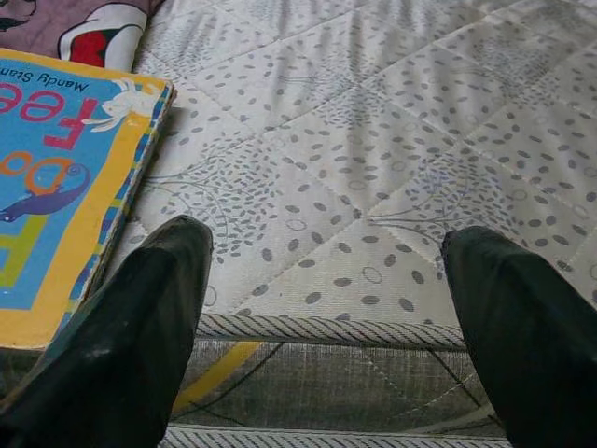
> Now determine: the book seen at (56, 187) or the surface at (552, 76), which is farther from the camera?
The surface at (552, 76)
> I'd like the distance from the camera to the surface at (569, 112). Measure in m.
0.298 m
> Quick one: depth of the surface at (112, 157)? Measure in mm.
227 mm
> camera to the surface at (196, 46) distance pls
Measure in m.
0.344 m
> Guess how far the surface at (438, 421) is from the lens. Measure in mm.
193 mm
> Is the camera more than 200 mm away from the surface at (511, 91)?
Yes
